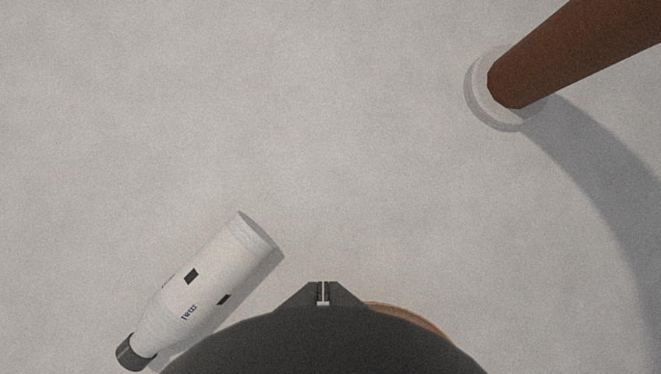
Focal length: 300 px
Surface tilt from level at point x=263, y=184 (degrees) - 0 degrees
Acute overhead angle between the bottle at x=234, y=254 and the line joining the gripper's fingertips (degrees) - 46 degrees
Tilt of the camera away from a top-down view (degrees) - 7 degrees
